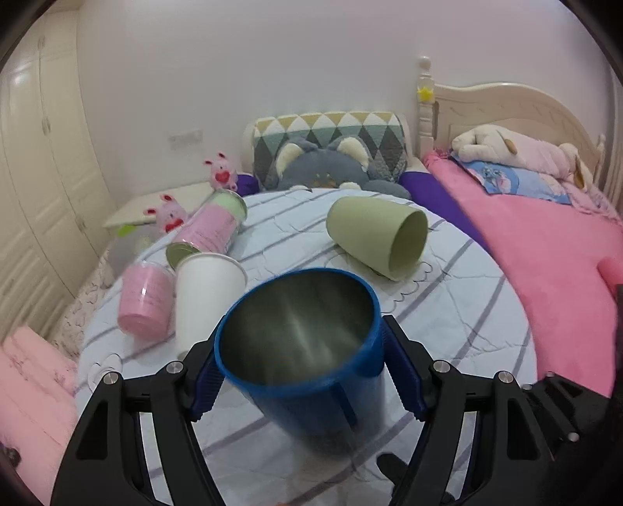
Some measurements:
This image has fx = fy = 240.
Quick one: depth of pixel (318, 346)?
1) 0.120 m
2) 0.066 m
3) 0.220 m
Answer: 1)
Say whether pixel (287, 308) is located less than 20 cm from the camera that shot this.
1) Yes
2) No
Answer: 1)
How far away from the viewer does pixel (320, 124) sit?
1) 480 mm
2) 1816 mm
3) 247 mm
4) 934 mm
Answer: 4)
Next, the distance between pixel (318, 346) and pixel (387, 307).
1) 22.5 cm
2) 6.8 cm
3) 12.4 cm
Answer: 3)
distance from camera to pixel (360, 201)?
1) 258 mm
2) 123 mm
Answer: 1)
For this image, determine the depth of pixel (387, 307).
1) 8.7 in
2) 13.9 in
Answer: 1)
